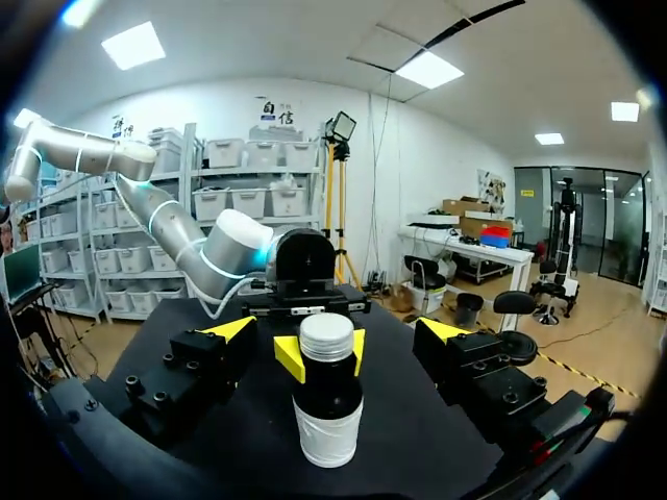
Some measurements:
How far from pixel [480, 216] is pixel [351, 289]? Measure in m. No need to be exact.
About 2.7 m apart.
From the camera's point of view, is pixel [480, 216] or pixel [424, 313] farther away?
Pixel [480, 216] sits farther back.
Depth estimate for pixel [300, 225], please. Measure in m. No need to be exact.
It's 2.2 m away.
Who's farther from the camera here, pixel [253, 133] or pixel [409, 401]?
Looks like pixel [253, 133].
